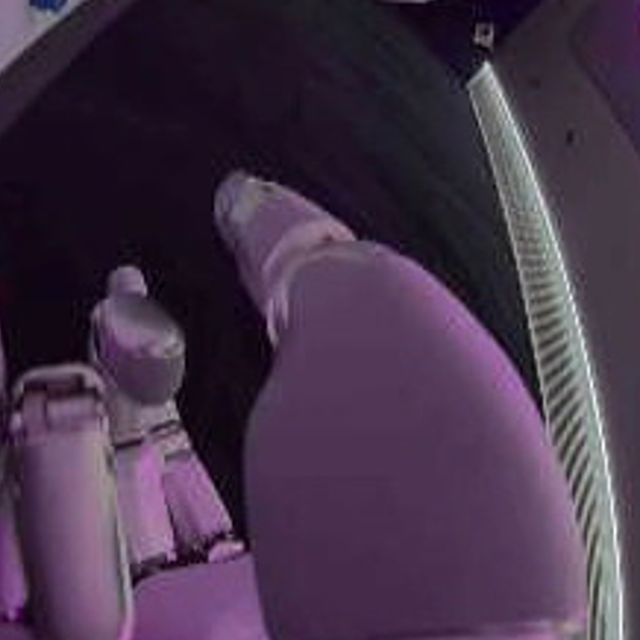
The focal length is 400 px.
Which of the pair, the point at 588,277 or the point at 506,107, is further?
the point at 506,107

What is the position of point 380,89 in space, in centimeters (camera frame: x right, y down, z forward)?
(28.0, -79.3, 161.5)

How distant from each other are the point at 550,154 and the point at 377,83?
1168 millimetres

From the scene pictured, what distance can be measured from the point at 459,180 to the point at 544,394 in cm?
87.2

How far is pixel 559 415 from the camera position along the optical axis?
4.869ft

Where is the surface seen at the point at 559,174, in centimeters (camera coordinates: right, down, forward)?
(134.0, -63.1, 196.0)

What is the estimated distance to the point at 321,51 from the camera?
140.7 cm

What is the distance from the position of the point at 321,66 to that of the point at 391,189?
452 millimetres

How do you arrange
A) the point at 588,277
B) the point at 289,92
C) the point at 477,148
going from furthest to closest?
the point at 477,148 > the point at 588,277 > the point at 289,92

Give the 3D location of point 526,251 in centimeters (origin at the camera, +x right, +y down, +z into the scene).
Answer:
(107.9, -28.3, 192.5)

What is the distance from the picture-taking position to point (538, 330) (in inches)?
67.16

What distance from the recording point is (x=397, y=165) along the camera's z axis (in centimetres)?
143.7

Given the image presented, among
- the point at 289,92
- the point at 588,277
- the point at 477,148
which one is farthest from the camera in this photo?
the point at 477,148

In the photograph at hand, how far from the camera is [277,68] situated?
1163mm

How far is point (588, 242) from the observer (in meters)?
1.691

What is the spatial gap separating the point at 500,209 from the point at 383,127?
1.029 metres

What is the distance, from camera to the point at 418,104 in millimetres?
1862

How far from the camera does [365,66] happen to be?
1623mm

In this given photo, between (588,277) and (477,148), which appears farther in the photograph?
(477,148)

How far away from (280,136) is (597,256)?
153.3 cm

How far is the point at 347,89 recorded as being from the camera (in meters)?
1.416

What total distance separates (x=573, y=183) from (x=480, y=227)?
0.646 metres

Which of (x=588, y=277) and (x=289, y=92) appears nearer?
(x=289, y=92)
